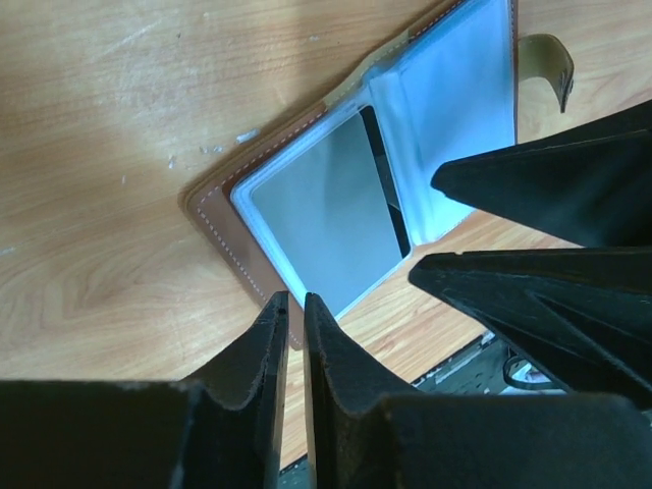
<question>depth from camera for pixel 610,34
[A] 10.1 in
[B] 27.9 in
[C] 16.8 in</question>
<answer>[A]</answer>
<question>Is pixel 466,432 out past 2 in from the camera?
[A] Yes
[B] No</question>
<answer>[B]</answer>
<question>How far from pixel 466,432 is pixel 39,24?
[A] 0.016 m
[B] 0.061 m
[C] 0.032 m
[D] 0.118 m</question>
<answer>[D]</answer>
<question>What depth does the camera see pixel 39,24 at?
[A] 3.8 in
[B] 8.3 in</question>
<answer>[A]</answer>
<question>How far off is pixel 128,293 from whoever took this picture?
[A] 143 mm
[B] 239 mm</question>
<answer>[A]</answer>
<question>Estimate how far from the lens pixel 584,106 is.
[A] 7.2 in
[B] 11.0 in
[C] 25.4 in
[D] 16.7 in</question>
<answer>[B]</answer>
